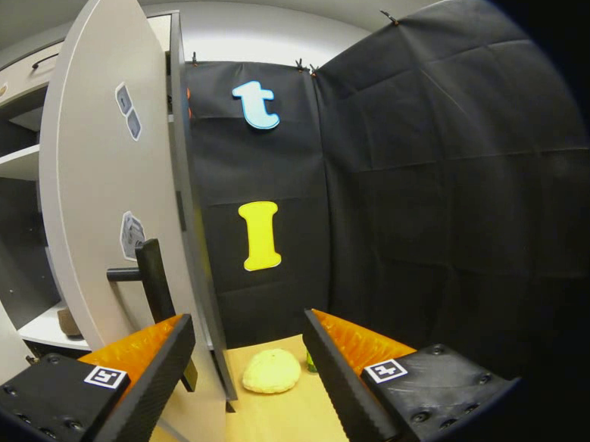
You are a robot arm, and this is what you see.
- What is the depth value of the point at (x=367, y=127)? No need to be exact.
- 33 inches
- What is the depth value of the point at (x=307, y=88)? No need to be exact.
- 43 inches
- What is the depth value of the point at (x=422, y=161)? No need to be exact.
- 27 inches
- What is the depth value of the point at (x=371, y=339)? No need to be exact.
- 4 inches
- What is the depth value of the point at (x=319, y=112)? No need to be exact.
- 42 inches
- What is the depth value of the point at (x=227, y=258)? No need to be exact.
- 37 inches
